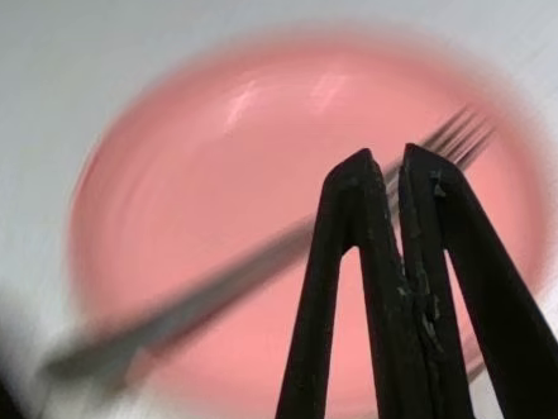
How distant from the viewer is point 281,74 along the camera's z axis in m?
0.393

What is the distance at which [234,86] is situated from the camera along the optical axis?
1.274 ft

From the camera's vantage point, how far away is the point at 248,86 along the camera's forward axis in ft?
1.281

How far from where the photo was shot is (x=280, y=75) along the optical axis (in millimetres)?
393

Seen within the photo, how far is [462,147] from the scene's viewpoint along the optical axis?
35.7 cm
